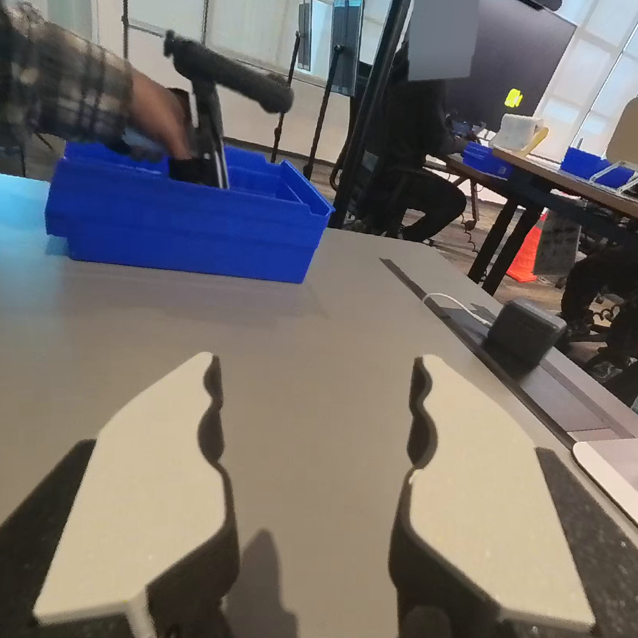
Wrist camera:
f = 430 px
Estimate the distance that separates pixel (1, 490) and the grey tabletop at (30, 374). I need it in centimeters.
10.4 cm
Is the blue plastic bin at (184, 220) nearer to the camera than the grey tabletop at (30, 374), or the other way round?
the grey tabletop
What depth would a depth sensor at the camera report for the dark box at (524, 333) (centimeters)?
55.3 cm
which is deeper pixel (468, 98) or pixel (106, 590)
pixel (468, 98)
